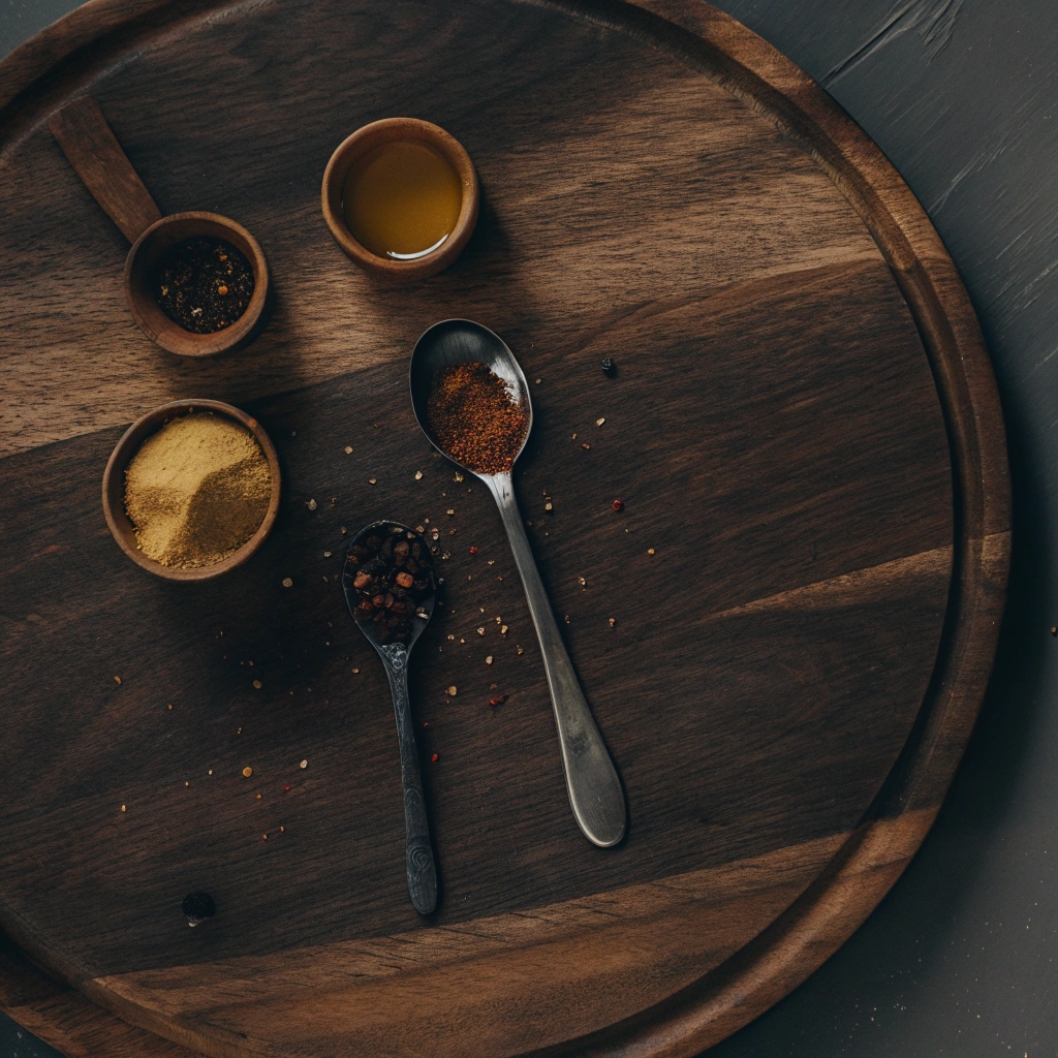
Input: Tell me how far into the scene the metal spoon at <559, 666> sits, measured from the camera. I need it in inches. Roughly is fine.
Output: Depth: 11in.
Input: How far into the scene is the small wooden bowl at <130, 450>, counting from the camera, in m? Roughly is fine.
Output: 0.27m, roughly.
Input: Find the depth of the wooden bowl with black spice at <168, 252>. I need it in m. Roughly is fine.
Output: It's 0.27m away.
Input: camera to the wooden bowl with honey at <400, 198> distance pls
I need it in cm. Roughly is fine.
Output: 28cm or so.
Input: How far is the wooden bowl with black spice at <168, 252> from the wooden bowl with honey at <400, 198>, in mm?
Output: My estimate is 66mm.
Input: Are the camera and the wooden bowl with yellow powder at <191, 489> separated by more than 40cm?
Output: Nope.
